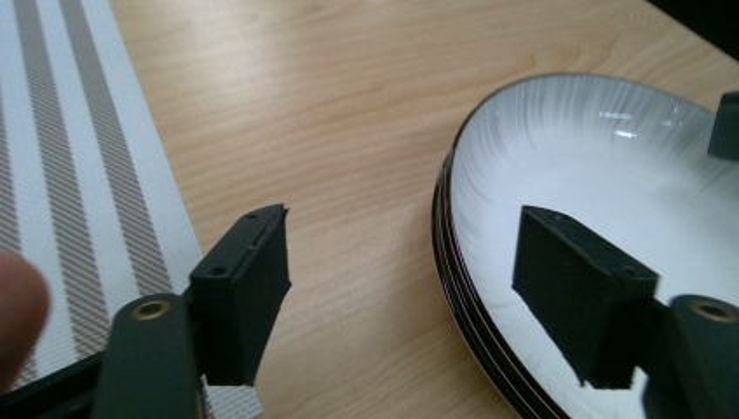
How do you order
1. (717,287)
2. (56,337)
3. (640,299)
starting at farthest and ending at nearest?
1. (717,287)
2. (56,337)
3. (640,299)

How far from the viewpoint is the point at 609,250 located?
7.7 cm

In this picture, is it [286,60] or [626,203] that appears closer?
[626,203]

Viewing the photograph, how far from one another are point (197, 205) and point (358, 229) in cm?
7.3

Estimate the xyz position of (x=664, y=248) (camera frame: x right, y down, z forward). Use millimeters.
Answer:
(151, 20, 192)

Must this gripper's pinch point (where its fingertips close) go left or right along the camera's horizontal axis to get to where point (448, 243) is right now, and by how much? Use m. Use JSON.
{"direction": "right", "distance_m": 0.018}

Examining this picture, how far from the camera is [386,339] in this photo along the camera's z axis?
0.150 m

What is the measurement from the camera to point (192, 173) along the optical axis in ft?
0.583

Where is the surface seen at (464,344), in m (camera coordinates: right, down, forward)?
(0.039, 0.055, 0.154)

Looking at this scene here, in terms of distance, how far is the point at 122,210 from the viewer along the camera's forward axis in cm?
16.1

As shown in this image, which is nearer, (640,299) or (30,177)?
(640,299)

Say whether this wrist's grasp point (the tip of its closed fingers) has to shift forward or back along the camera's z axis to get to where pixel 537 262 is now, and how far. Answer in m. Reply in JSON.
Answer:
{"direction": "back", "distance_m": 0.021}

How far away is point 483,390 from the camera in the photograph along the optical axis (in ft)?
0.477

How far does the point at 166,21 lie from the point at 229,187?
0.138 m

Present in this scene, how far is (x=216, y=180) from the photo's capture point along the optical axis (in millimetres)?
178

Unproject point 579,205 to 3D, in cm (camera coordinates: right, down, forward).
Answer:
(10.9, -0.2, 19.6)

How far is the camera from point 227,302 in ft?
0.219

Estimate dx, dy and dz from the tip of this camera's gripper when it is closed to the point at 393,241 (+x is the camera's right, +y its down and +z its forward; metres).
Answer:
(0.001, 0.007, 0.062)

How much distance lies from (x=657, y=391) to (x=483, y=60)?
0.253 metres

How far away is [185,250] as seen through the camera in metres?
0.156

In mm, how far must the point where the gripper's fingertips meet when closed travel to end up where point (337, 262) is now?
59

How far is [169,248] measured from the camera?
0.155 m

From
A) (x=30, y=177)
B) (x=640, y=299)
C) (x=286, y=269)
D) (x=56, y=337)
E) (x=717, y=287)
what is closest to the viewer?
(x=640, y=299)

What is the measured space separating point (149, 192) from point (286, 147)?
6.7 cm

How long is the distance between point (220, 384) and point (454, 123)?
196mm

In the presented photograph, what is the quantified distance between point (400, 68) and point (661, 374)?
0.224m

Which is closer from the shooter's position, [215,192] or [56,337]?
[56,337]
